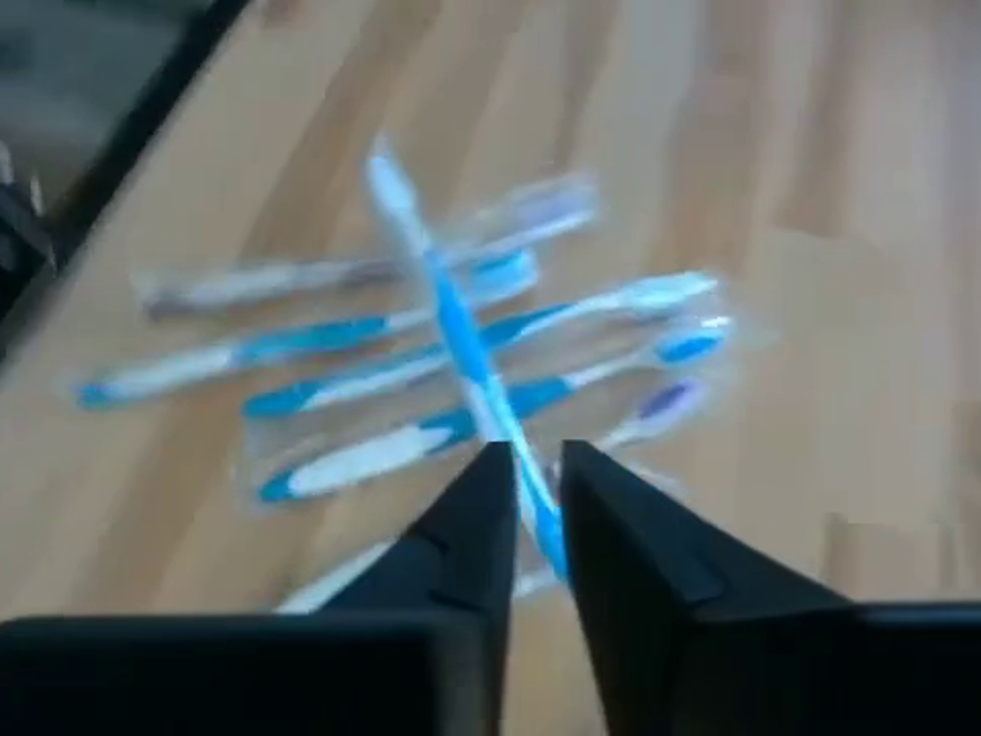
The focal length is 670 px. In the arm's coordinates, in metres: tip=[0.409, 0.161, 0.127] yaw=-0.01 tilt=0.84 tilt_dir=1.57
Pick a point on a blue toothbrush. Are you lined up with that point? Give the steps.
Blue toothbrush: at (417, 440)
Where the gripper would land if it went straight down: (516, 594)
Offset right in the picture ≈ -0.037 m
Offset up in the picture ≈ 0.052 m
Picture right, in the arm's axes = (cos(yaw), sin(yaw)) = (cos(-0.01), sin(-0.01)) = (1.000, -0.010)
Picture up, in the arm's axes = (-sin(yaw), cos(yaw)) = (0.010, 1.000)
Move = offset right × picture right + offset up × picture up = -0.037 × (1.000, -0.010) + 0.052 × (0.010, 1.000) = (-0.036, 0.052) m
New position = tip + move = (0.409, 0.161) + (-0.036, 0.052) = (0.373, 0.213) m
Distance to move = √((-0.036)² + 0.052²) = 0.063 m
Lined up (within 0.02 m)? 0.063 ≥ 0.02, so no
